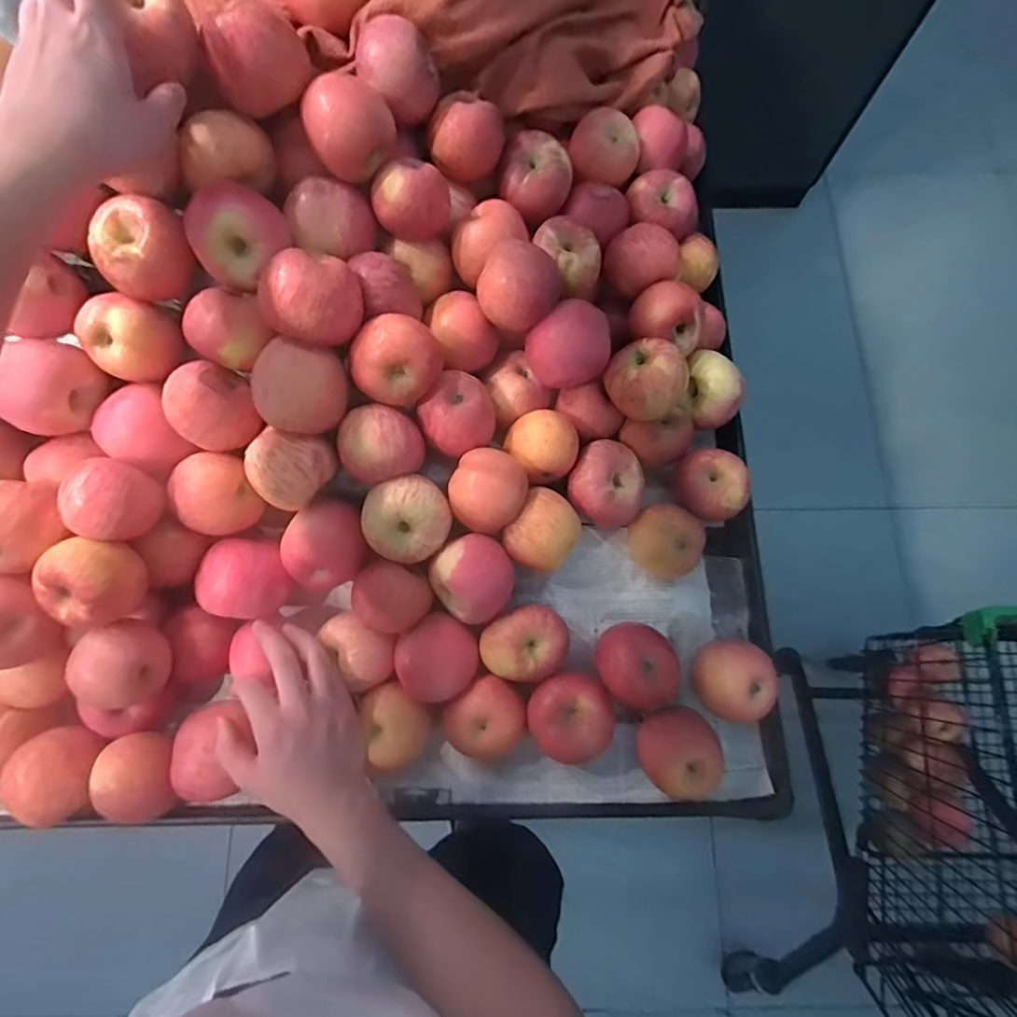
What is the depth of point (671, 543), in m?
0.51
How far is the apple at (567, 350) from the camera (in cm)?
50.4
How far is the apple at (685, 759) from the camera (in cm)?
47.5
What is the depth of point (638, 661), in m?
0.47
